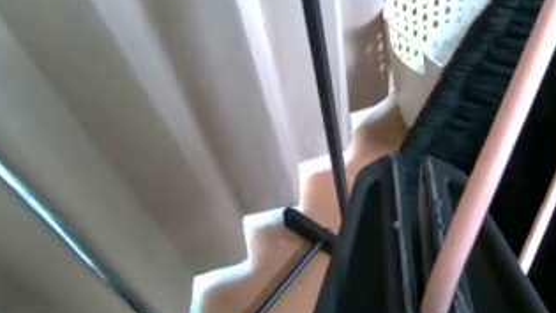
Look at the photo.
How far off is the spot at pixel (286,23) from whoever took this picture?

43.2 in

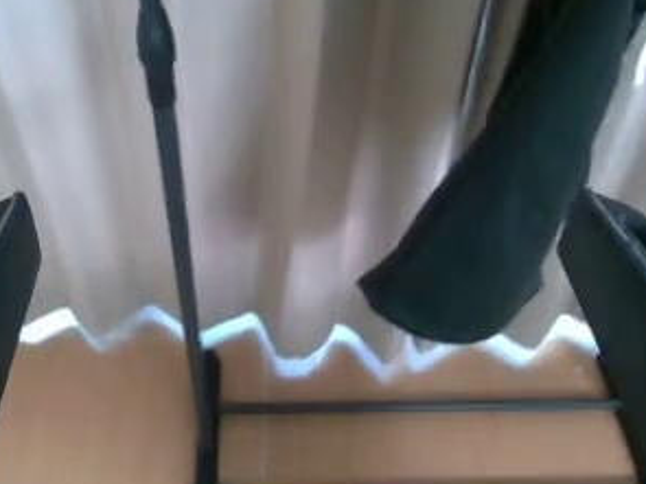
How far off is the spot at pixel (178,412) from whoever took this picture?

50.2 in

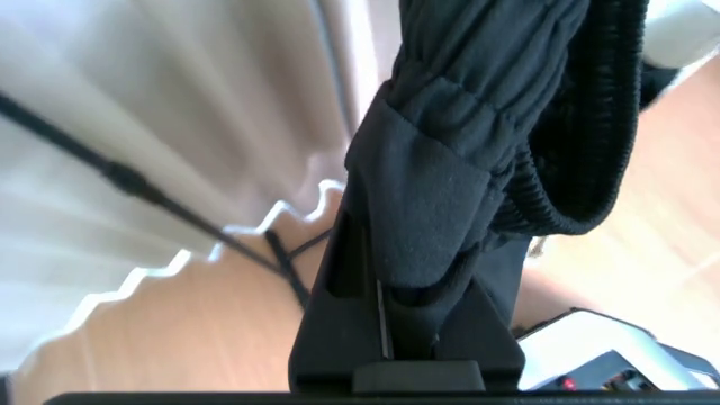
How far off is the spot at pixel (60,69) from whoever took this picture?

21.4 in

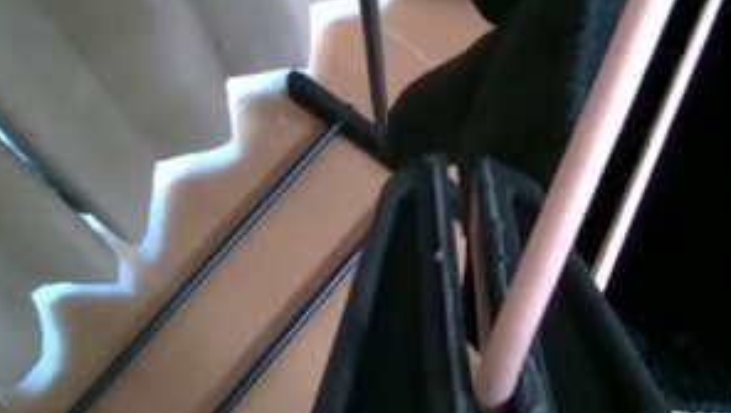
How far off is the spot at pixel (191,330) from whoever took this picture?

46.7 in

